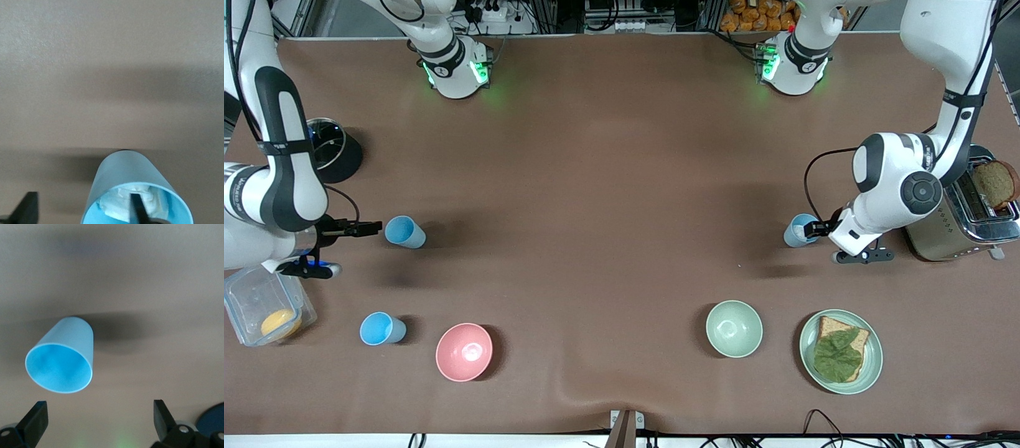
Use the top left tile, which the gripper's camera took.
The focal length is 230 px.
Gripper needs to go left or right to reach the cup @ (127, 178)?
right
